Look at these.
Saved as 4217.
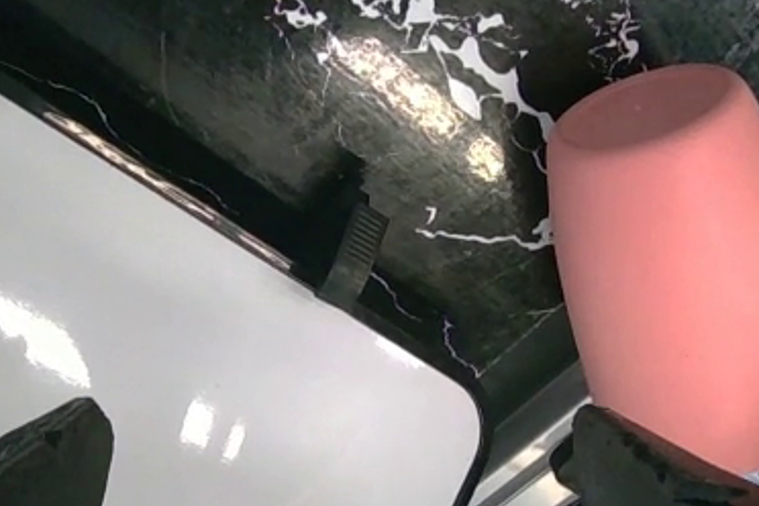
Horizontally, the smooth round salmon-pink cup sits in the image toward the right.
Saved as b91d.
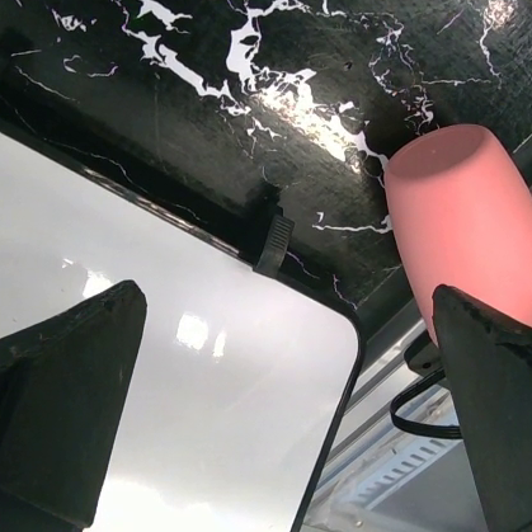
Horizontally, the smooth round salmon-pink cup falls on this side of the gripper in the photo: right
